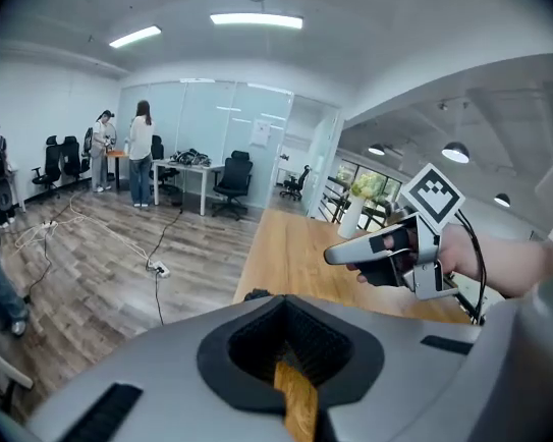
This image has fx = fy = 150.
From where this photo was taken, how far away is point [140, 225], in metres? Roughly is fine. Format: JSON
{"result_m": 1.7}
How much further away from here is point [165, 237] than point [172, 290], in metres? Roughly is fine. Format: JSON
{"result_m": 0.6}
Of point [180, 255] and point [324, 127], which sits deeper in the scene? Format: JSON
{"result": "point [324, 127]"}
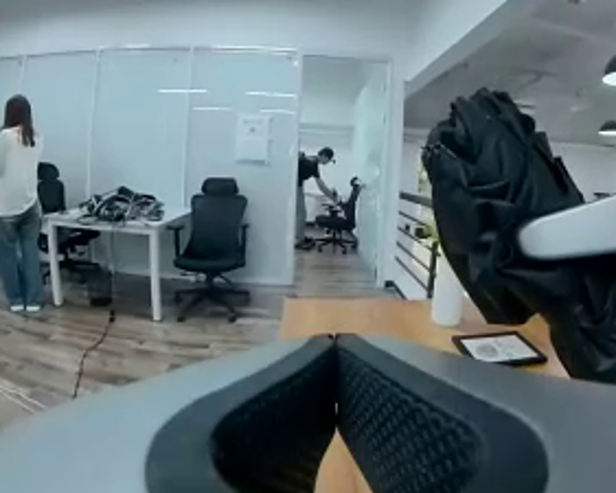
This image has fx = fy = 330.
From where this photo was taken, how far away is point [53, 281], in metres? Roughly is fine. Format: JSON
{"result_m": 2.4}
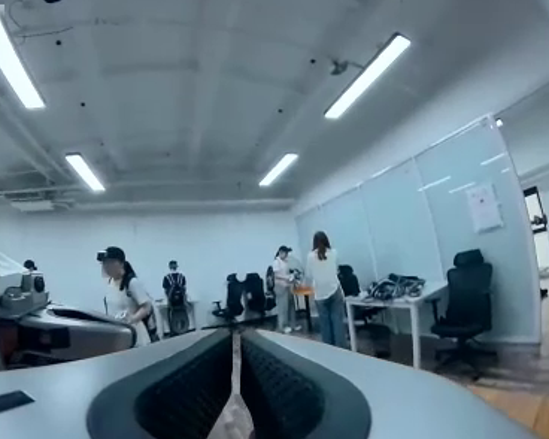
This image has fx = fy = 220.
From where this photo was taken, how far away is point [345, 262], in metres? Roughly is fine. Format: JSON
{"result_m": 4.2}
